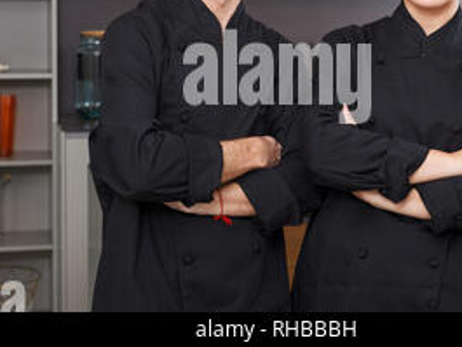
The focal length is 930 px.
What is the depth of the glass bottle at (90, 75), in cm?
409.0
